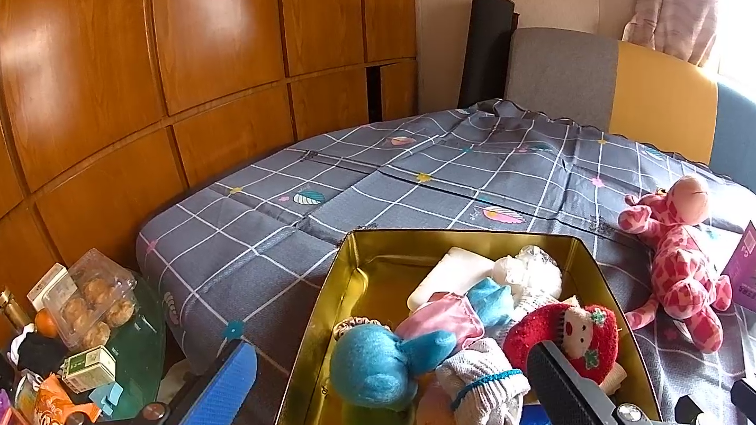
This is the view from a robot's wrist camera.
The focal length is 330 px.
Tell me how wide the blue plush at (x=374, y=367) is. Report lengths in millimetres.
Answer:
67 mm wide.
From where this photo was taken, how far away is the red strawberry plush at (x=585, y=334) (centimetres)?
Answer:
19.4 cm, roughly.
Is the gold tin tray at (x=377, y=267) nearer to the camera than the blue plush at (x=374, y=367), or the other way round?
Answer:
The blue plush is nearer.
